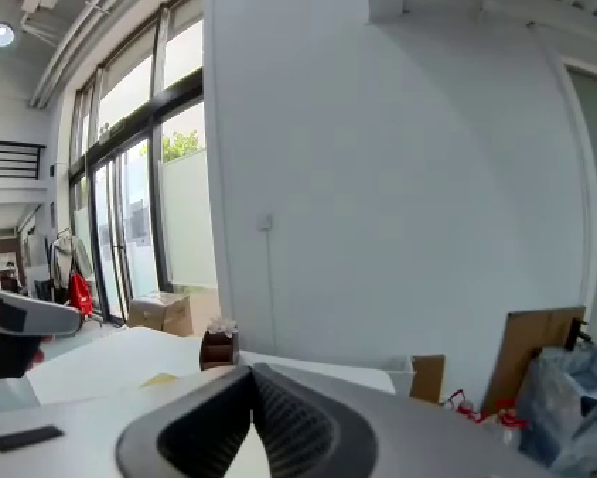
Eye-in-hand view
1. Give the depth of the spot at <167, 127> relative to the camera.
6.1 feet
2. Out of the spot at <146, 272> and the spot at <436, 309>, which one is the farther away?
the spot at <146, 272>
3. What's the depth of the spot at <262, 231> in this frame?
4.0 feet
